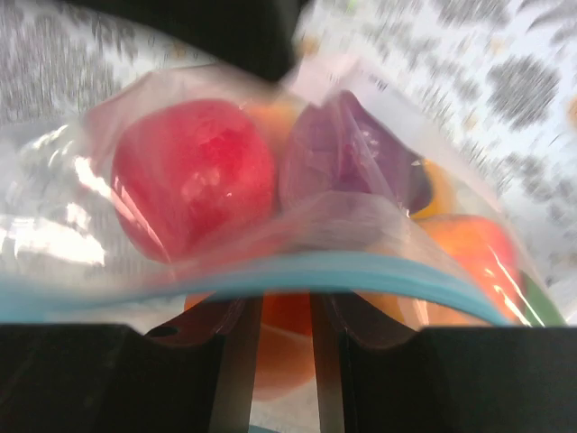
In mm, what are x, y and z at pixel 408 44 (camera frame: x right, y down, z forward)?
(99, -145, 290)

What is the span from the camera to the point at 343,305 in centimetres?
9.3

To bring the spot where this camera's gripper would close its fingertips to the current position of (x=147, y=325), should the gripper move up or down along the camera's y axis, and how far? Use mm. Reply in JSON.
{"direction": "down", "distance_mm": 55}

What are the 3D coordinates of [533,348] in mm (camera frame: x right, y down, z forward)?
(23, 12, 33)

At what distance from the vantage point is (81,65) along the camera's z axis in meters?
0.283

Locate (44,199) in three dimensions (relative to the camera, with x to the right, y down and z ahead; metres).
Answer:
(-0.184, -0.016, 0.264)

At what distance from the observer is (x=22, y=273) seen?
0.256 meters

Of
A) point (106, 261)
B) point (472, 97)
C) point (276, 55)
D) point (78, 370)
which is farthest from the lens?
point (472, 97)

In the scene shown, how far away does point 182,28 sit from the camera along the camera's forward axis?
6.8 centimetres

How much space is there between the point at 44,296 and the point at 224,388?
0.825 feet

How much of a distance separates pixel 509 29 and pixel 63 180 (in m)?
0.380

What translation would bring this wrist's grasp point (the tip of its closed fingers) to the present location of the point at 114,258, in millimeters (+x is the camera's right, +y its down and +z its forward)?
(-128, 9, 112)

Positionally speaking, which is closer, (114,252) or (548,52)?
(114,252)

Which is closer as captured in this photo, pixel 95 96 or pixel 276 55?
pixel 276 55

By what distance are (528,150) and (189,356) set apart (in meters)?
0.319

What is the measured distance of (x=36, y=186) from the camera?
0.871 ft

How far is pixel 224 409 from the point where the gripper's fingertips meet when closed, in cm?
8.2

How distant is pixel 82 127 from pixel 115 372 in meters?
0.295

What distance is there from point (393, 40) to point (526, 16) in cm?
11.6

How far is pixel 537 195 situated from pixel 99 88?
1.169ft

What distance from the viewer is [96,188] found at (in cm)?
26.6

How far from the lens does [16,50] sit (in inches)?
11.18

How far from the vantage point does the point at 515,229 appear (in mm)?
270

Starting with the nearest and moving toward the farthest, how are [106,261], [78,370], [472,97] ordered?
[78,370]
[106,261]
[472,97]

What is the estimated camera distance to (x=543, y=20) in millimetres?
295

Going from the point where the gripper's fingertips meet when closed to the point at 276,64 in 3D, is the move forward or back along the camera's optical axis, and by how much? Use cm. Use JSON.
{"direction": "back", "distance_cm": 7.5}

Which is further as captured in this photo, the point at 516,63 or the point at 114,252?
the point at 516,63
